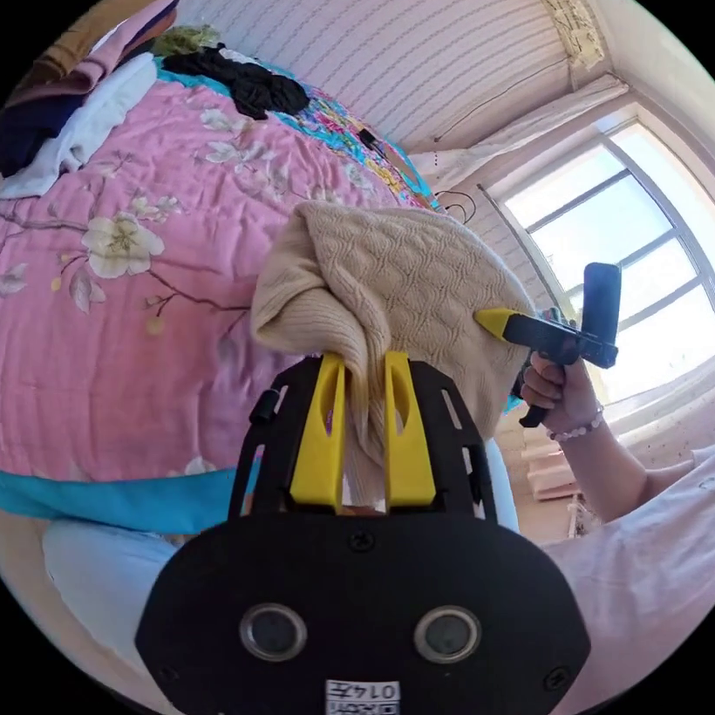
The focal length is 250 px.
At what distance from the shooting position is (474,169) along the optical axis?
1658mm

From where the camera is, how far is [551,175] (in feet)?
4.499

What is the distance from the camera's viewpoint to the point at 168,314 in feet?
0.698

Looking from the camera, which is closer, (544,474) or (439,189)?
(544,474)

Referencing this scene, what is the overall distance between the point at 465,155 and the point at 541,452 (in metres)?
2.479

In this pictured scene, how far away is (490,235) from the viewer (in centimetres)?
173.8

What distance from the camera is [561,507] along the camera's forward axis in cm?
106.7

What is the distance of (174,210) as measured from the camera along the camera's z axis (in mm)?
242

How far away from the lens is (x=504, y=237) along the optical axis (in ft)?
5.426

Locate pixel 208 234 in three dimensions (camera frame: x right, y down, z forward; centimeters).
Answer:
(-20.5, -16.4, 27.6)

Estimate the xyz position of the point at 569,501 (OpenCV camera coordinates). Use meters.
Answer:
(1.349, 0.956, 1.051)

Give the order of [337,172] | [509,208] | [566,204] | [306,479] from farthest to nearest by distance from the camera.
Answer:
[509,208]
[566,204]
[337,172]
[306,479]

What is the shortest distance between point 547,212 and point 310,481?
2.542m

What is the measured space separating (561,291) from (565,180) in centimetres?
111.2

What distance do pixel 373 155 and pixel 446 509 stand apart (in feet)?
4.605

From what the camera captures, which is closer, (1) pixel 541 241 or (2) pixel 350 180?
(2) pixel 350 180

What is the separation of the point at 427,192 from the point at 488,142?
1.007 meters

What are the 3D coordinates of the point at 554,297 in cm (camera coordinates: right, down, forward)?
(142.7, -42.3, 139.2)

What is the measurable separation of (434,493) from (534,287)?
2.017 meters

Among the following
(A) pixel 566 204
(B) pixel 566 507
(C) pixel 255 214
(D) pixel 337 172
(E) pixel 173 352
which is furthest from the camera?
(A) pixel 566 204

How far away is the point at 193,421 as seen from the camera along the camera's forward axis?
20.4 cm

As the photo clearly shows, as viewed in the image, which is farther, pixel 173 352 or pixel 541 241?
pixel 541 241

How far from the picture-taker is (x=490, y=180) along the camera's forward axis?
1676 millimetres
